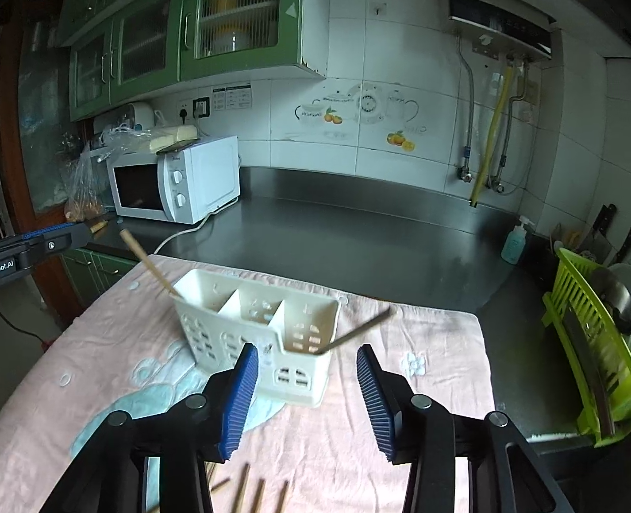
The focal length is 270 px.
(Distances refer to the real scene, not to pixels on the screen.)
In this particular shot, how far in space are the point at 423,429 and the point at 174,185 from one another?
33.68 inches

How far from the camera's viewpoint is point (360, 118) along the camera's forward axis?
86.0 centimetres

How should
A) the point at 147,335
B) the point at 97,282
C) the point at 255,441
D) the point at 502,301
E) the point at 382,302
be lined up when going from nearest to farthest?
the point at 255,441
the point at 147,335
the point at 382,302
the point at 502,301
the point at 97,282

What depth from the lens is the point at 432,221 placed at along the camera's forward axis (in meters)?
0.95

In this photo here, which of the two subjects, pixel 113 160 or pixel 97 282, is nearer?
pixel 113 160

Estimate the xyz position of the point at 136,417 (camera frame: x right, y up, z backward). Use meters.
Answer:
(-0.248, -0.215, -0.266)

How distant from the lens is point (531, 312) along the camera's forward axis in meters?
0.53

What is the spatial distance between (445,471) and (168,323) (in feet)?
1.61

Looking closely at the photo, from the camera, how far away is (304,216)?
0.90 meters

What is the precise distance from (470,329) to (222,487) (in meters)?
0.49

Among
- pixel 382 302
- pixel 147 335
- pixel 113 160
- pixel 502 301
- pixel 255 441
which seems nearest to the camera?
pixel 255 441

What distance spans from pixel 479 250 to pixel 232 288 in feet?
2.66

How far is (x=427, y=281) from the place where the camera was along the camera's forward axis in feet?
2.02

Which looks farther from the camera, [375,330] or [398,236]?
[398,236]

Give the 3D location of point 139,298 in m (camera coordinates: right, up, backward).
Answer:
(-0.366, -0.081, -0.477)

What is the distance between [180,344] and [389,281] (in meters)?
0.45

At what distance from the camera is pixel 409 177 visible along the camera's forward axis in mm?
918

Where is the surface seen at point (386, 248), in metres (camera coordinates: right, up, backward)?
(0.198, 0.025, -0.746)

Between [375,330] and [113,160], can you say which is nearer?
[375,330]

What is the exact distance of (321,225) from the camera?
2.781ft

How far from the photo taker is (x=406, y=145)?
0.87m

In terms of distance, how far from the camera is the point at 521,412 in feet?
1.00

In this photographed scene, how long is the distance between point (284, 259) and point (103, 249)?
65.0 centimetres
